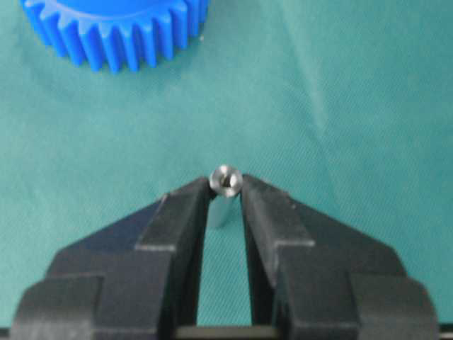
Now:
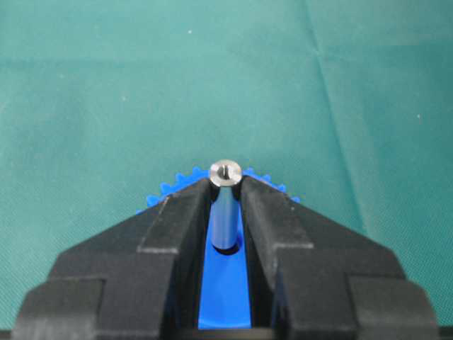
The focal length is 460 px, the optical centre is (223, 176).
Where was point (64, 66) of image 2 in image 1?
out of view
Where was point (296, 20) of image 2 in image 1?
out of view
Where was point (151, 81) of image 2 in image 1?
out of view
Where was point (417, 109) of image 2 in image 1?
out of view
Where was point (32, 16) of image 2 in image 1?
out of view
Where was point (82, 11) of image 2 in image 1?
out of view
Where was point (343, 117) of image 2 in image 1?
out of view
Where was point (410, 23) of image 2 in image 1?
out of view
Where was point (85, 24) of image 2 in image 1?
out of view
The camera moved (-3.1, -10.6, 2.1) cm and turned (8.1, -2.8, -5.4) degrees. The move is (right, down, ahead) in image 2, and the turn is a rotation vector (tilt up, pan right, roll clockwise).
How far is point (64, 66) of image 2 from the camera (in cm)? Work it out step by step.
Same point in image 1: out of view, so can't triangulate
Estimated depth ≈ 24.0 cm
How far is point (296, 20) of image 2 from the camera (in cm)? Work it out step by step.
Same point in image 1: out of view, so can't triangulate
Estimated depth ≈ 26.2 cm
